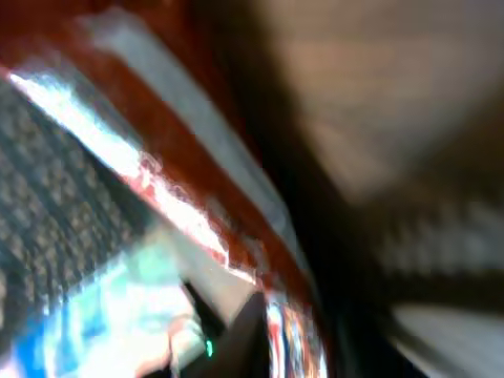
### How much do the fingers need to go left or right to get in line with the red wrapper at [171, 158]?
27 millimeters to the left

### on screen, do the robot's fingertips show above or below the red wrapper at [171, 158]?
below

